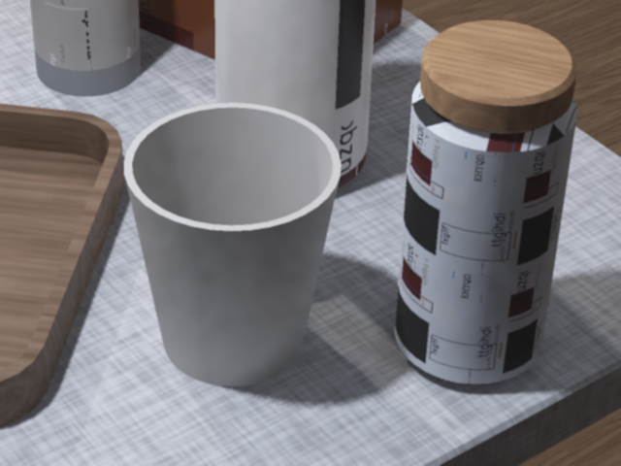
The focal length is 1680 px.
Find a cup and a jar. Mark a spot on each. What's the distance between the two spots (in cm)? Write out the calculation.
Cup: pixel (232, 273), depth ≈ 61.3 cm
Jar: pixel (484, 199), depth ≈ 60.1 cm
Difference in the image plane ≈ 9.5 cm
Depth difference = 61.3 − 60.1 = 1.2 cm
Total distance = √(difference in the image plane² + depth difference²) = √(9.5² + 1.2²) = 9.6 cm
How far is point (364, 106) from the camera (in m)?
0.744
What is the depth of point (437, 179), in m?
0.606
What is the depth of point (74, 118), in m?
0.763
